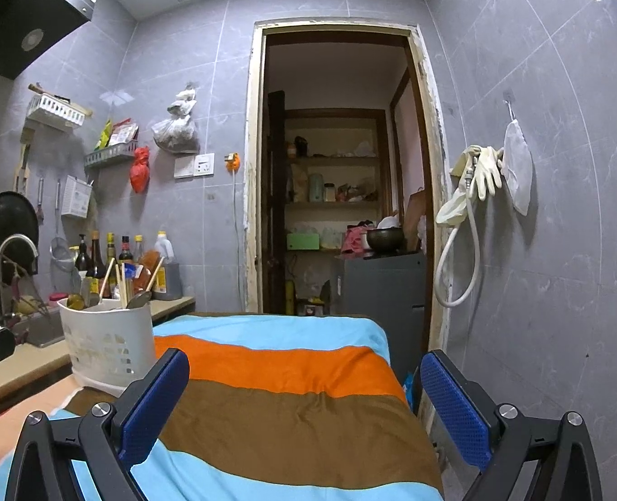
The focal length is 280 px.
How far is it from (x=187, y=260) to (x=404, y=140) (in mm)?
1658

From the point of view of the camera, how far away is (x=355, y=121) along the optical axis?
2240 mm

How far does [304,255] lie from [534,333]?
6.047 feet

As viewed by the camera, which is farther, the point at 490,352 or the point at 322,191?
the point at 322,191

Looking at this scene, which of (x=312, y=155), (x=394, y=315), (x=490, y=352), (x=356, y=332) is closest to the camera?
(x=356, y=332)

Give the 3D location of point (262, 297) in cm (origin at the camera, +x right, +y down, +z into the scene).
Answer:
(-17.5, 17.8, 103.8)

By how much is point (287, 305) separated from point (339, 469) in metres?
1.780

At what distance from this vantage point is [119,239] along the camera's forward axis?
1007mm

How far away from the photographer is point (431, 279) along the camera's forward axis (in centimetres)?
103.2

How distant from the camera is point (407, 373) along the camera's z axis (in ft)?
4.319

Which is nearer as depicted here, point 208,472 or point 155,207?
point 208,472

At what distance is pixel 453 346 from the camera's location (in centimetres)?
94.7

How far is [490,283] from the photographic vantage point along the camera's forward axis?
2.630 ft

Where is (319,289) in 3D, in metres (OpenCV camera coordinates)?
(0.087, 0.314, 2.218)

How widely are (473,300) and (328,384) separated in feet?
2.662

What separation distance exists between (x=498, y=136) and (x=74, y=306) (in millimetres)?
1123

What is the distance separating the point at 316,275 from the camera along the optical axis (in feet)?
7.376

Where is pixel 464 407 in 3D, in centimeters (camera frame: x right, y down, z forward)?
(5.0, 4.9, 6.7)

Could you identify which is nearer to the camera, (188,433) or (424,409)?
(188,433)

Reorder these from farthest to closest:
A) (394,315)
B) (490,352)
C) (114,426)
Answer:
(394,315) > (490,352) > (114,426)

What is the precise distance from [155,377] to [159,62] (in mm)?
1490

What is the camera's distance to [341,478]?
175 mm

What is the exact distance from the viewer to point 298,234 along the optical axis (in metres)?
2.188
